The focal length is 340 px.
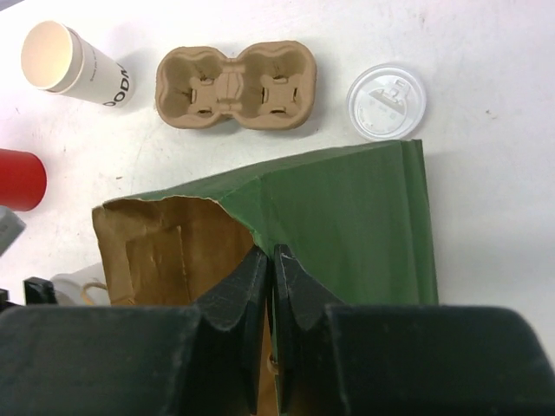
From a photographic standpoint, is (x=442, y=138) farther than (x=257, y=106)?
No

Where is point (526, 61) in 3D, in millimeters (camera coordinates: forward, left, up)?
(378, -281, 163)

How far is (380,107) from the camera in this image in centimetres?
41.8

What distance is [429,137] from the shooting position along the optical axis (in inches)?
16.04

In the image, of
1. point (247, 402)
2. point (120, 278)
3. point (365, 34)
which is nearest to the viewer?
point (247, 402)

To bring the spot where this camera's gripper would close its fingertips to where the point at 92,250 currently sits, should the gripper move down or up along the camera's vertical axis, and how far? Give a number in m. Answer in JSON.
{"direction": "down", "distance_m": 0.052}

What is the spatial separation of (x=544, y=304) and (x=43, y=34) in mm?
673

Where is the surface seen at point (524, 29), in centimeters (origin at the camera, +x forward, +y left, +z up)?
(37.8, -27.8, 19.9)

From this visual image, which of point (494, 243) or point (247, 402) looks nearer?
point (247, 402)

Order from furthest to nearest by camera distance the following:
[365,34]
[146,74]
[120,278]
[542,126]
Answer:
1. [146,74]
2. [365,34]
3. [542,126]
4. [120,278]

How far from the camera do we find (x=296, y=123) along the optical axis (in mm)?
402

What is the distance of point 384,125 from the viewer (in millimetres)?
417

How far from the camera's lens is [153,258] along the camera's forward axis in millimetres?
233

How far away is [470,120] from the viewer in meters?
0.394

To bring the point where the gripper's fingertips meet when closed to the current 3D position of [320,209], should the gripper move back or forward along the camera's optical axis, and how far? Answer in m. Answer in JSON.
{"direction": "forward", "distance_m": 0.040}

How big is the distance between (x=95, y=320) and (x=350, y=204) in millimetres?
203

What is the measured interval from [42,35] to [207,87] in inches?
8.24

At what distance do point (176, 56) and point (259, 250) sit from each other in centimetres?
40.2

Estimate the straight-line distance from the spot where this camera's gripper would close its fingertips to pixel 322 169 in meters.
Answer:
0.067

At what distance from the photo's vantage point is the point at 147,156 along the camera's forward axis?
52.5cm

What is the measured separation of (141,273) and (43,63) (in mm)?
360

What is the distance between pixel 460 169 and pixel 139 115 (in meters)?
0.460

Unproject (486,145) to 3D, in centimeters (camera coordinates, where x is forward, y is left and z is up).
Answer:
(38.9, -24.2, 7.1)

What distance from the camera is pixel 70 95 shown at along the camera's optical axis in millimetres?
457

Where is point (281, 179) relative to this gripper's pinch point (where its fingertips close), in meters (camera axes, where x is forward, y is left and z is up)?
(0.010, -0.006, 0.031)

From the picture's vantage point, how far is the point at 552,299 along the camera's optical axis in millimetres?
371

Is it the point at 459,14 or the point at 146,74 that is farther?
the point at 146,74
